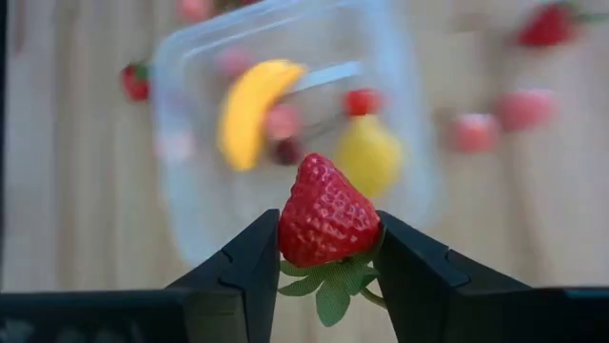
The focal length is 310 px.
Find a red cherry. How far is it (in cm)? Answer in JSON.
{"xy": [363, 99], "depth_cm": 23.5}
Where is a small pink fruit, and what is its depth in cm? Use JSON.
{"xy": [527, 106], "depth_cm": 21.6}
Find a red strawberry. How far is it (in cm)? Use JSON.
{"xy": [330, 220], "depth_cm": 8.8}
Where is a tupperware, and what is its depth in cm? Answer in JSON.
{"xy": [326, 33], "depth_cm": 26.6}
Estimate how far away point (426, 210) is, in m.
0.255
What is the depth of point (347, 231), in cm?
8.8
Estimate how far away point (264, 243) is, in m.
0.077
